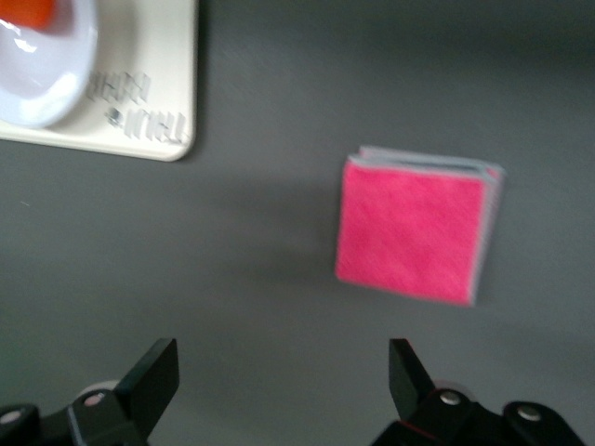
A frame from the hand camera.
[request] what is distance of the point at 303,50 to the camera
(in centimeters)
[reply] 31.9 centimetres
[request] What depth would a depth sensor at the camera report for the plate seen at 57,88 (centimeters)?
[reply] 41.4 centimetres
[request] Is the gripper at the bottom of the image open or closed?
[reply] Open
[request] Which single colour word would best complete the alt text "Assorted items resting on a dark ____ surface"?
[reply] Grey
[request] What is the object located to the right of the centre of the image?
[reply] A folded pink cloth
